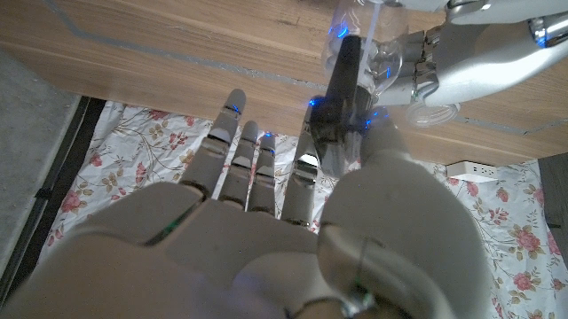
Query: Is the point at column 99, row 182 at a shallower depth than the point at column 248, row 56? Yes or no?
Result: No
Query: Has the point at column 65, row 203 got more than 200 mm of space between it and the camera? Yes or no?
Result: Yes
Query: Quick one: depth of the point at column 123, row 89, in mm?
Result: That's 514 mm.
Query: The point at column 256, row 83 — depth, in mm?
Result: 439 mm from the camera.
